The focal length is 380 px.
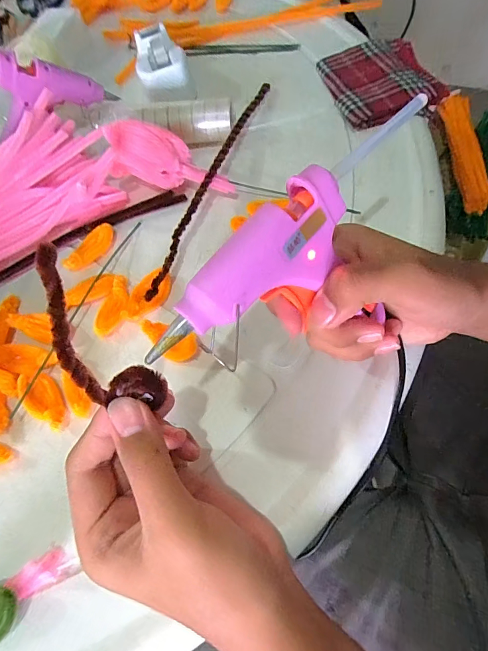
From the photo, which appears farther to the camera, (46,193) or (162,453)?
(46,193)

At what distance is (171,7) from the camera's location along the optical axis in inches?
19.43

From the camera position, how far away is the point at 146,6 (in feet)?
1.641

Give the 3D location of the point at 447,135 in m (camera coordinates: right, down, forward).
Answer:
(0.361, -0.337, 0.667)

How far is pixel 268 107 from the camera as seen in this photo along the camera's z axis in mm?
387

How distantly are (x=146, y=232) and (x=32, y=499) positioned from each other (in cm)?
23.3

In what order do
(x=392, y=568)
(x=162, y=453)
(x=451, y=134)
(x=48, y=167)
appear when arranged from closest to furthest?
(x=162, y=453) < (x=392, y=568) < (x=48, y=167) < (x=451, y=134)

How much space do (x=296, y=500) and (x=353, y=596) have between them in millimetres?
138

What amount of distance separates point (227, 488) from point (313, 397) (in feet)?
0.276

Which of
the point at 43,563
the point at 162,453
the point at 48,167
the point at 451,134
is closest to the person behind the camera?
the point at 162,453

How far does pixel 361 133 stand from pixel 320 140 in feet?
0.123

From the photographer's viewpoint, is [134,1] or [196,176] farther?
[134,1]

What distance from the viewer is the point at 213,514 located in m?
0.180

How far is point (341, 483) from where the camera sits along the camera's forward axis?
238 millimetres

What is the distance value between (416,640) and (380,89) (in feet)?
1.536

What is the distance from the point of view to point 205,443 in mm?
260

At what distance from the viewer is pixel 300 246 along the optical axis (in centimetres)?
18.3

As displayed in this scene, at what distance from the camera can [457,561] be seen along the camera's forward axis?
0.309 meters

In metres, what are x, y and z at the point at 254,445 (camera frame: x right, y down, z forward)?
(0.007, 0.081, 0.254)

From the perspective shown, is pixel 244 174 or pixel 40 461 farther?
pixel 244 174

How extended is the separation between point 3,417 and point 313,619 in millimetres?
248

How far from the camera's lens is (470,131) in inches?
26.48

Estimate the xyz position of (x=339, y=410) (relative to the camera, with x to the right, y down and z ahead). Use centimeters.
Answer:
(6.6, 5.8, 25.8)
